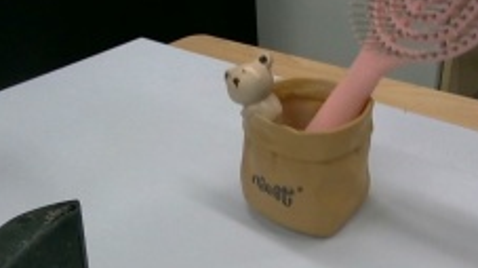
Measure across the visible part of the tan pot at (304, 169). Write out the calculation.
Real size ≈ 9.9 cm
Opposite edges: (302, 230), (309, 78)
Size in pixels = √((309 - 302)² + (230 - 78)²) = 152 px
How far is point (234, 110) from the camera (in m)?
0.439
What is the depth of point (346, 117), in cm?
27.3
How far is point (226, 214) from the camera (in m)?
0.313
